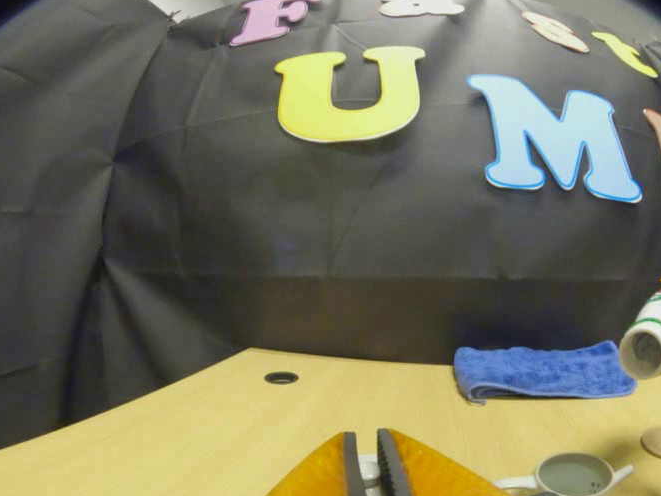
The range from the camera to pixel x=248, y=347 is 68.1 cm.
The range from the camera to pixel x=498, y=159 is 54.9 cm.
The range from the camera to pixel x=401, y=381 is 49.3 cm.
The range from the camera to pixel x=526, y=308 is 51.8 cm.
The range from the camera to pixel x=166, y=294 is 68.0 cm.
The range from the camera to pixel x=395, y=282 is 58.7 cm.
